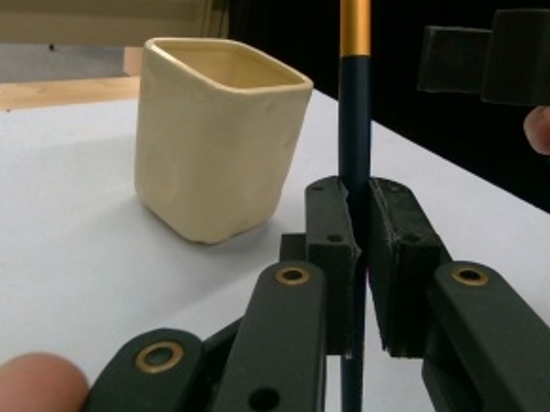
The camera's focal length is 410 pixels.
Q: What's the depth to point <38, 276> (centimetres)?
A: 23.3 cm.
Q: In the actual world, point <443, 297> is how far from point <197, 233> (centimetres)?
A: 21.9 cm.
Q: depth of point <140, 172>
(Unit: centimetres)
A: 28.0 cm.
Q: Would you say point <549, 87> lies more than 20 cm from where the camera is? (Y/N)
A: N.
